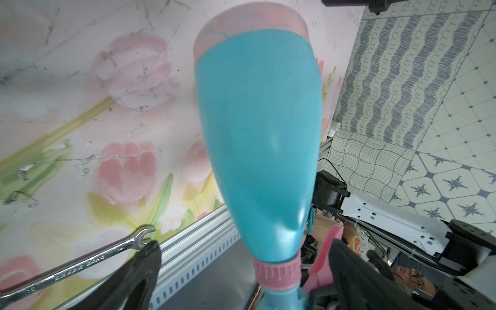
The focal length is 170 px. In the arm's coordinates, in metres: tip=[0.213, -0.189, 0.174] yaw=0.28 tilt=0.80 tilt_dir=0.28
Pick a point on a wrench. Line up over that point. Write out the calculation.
Wrench: pixel (62, 271)
Where the gripper would land: (142, 151)
Offset right in the image ~ -0.099 m
Offset up in the image ~ -0.093 m
Image right, in the arm's axes = (cos(yaw), sin(yaw)) = (cos(0.28), sin(0.28)) = (0.961, 0.276)
Image up, in the arm's axes = (-sin(yaw), cos(yaw)) = (-0.276, 0.961)
Move = offset right * image right + offset up * image up = -0.099 * (0.961, 0.276) + (-0.093) * (-0.276, 0.961) = (-0.069, -0.117) m
New position = tip + move = (0.213, -0.189) + (-0.069, -0.117) = (0.144, -0.306) m
Distance to move = sqrt((-0.069)**2 + (-0.117)**2) = 0.136 m
Already lined up (within 0.02 m)? 0.136 >= 0.02, so no
